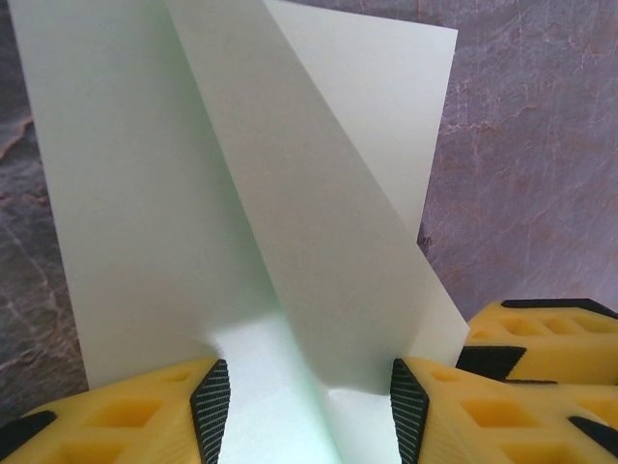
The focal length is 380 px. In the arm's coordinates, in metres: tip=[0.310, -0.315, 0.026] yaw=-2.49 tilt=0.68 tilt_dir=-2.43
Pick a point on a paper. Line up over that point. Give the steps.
Paper: pixel (241, 193)
Going straight down, the gripper lands at: (302, 367)
Error right in the image ≈ -0.008 m
Error up in the image ≈ 0.045 m
Image right, in the arm's axes = (cos(yaw), sin(yaw)) = (cos(-2.49), sin(-2.49)) = (-0.795, -0.606)
Image up, in the arm's axes = (-sin(yaw), cos(yaw)) = (0.606, -0.795)
Move = error right · image right + error up · image up = -0.008 · (-0.795, -0.606) + 0.045 · (0.606, -0.795) = (0.034, -0.031) m
New position = tip + move = (0.310, -0.315) + (0.034, -0.031) = (0.344, -0.346) m
Distance to move = √(0.034² + (-0.031)²) = 0.046 m
Lined up before moving (within 0.02 m)? 0.046 ≥ 0.02, so no
